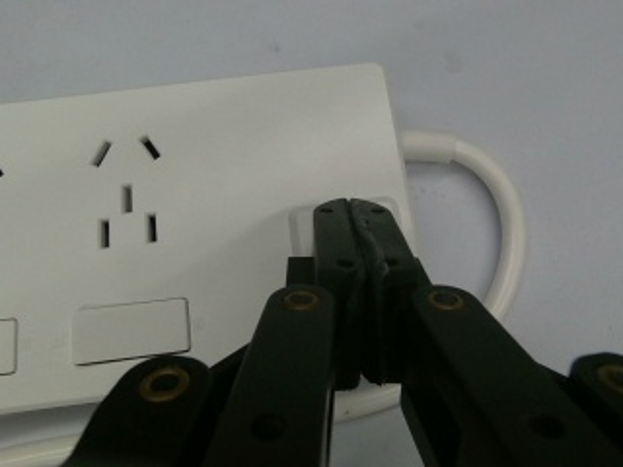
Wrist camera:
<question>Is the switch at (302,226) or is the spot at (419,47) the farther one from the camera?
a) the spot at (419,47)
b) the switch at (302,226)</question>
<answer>a)</answer>
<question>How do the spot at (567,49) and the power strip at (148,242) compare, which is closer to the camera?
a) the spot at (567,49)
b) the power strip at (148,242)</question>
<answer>b)</answer>
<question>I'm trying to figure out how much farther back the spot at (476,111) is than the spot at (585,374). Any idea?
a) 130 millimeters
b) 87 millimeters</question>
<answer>b)</answer>
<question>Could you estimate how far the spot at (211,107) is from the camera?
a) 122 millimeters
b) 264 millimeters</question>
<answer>a)</answer>
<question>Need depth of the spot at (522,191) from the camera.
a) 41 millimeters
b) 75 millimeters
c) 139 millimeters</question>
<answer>c)</answer>
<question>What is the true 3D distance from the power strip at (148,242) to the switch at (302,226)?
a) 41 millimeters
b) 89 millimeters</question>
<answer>a)</answer>
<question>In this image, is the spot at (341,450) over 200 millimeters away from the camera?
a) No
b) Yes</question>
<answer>a)</answer>
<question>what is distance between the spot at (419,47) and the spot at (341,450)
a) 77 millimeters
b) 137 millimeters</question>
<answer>b)</answer>
